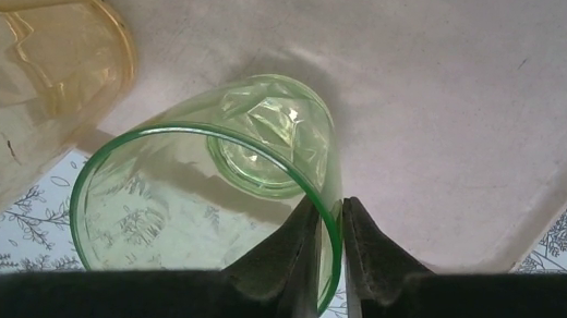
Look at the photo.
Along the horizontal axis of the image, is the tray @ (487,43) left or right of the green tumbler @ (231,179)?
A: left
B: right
B
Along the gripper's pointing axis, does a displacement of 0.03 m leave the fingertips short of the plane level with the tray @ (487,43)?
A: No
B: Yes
B
